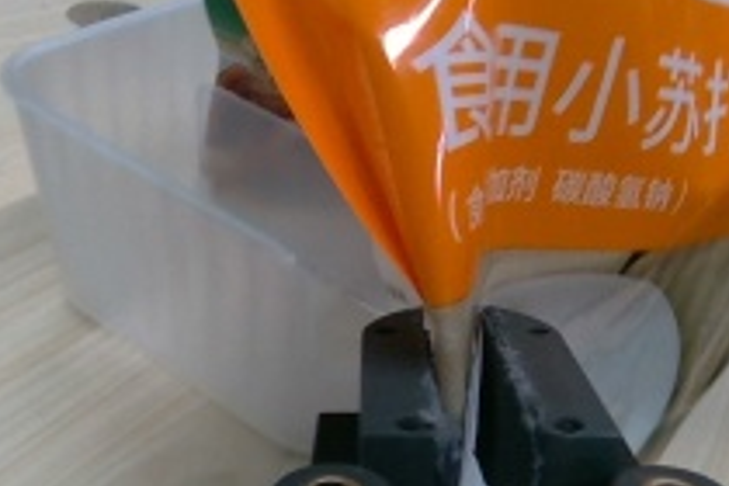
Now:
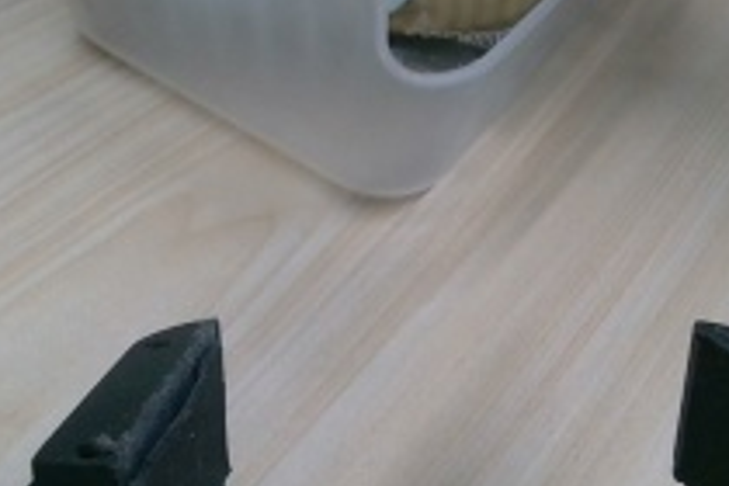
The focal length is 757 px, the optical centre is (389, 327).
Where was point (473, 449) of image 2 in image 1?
out of view
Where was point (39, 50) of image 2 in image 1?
[39, 321]
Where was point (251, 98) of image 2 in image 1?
[222, 379]
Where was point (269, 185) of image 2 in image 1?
[232, 446]
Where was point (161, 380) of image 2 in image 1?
on the gripper
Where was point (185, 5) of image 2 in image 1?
[174, 311]
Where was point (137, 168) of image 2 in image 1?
[120, 431]
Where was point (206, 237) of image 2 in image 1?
out of view
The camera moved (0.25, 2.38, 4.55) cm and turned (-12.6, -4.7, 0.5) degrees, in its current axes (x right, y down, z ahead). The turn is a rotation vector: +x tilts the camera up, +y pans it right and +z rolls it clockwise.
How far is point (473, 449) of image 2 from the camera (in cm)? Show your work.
In image 1: out of view, so can't triangulate
Depth ≈ 17.6 cm
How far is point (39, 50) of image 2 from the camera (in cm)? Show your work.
In image 1: (39, 321)
Lens distortion: small
With the camera's turn undone = (39, 321) rotated by (12.6, 4.7, -0.5) degrees = (103, 157)
Disparity in y = 157 − 50 = 107 px
Pixels from centre = 157 − 327 = -170 px
Depth = (focal length × move down − pixels from centre × move ahead) / disparity = (757 × 2.38 − (-170) × 4.55) / 107 = (1801.66 − (-773.5)) / 107 = 2575.16 / 107 = 24.1 cm
